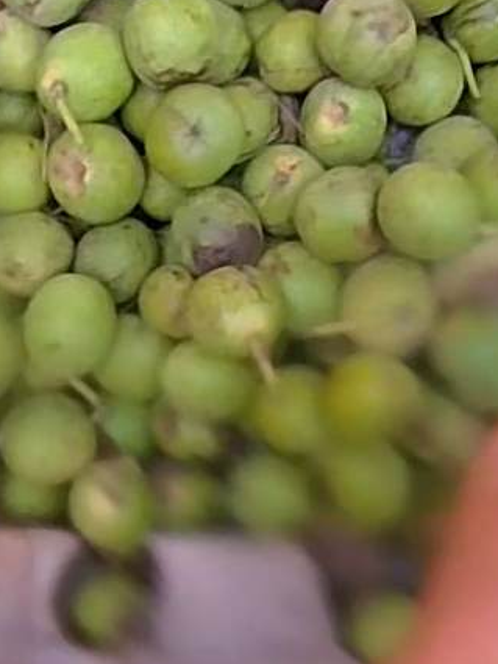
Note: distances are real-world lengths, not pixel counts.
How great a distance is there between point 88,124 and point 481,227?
185 mm

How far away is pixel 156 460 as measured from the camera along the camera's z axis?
473 millimetres

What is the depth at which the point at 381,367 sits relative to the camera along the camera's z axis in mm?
417

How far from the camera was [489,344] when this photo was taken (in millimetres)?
411

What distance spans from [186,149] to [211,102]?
2.4 cm

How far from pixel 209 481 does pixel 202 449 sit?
0.02 m

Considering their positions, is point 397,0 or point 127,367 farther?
point 127,367

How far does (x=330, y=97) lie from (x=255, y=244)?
81 mm

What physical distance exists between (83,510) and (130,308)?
99 millimetres

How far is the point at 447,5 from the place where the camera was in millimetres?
441

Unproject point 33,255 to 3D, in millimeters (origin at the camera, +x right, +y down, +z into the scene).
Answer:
(-102, -36, 427)

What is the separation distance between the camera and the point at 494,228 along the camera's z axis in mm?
403

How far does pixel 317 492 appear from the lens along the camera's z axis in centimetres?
45.0

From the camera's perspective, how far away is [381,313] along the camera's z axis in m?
0.42

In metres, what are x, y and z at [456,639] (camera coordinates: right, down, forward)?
(0.060, 0.088, 0.272)

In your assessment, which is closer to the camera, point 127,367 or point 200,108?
point 200,108

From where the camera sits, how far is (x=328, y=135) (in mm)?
440

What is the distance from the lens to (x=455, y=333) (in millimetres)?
414

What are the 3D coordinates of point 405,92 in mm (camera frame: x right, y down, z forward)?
(78, -119, 451)

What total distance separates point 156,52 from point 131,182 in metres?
0.06
